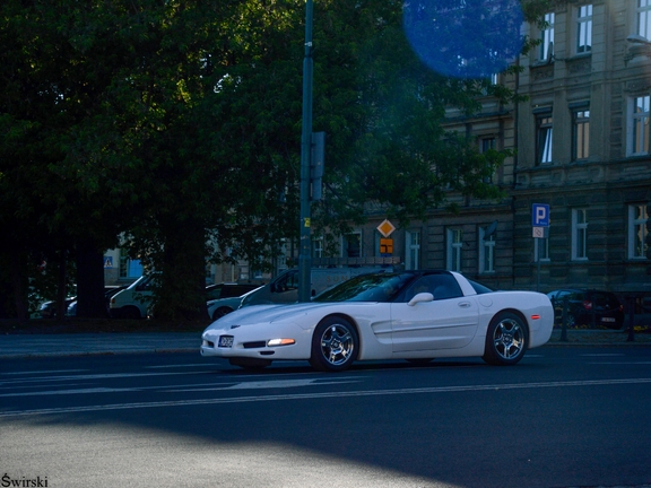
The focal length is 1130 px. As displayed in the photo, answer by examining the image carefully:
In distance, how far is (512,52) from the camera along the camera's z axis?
30.7 meters

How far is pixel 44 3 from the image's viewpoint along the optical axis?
102 ft

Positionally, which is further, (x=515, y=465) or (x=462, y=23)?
(x=462, y=23)

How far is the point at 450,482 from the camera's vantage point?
632 centimetres

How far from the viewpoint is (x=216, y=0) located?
30.8 metres

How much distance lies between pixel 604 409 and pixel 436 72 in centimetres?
2119

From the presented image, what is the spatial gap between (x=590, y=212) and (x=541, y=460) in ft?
121

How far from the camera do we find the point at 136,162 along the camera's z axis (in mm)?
28594

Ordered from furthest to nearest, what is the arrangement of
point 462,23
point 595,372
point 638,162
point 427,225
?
point 427,225, point 638,162, point 462,23, point 595,372

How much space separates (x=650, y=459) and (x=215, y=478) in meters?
2.92

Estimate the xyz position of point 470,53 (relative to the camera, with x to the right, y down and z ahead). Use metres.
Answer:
(3.87, -5.08, 30.17)

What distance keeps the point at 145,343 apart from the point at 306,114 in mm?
5706

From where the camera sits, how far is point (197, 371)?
46.3 ft

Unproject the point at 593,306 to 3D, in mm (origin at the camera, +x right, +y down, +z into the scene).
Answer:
(8262, 1931, 34866)

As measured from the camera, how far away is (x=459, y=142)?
30553 millimetres

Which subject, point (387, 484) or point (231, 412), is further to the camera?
point (231, 412)

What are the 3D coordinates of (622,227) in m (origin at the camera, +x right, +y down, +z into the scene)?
(10.94, -0.60, 41.77)

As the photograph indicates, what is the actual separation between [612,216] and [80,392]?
1339 inches

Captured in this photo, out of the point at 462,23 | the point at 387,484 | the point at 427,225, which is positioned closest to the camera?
the point at 387,484

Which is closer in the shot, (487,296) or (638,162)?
(487,296)

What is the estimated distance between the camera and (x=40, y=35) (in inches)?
1169

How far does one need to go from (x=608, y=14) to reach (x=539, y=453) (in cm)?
3784

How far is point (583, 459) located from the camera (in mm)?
7204
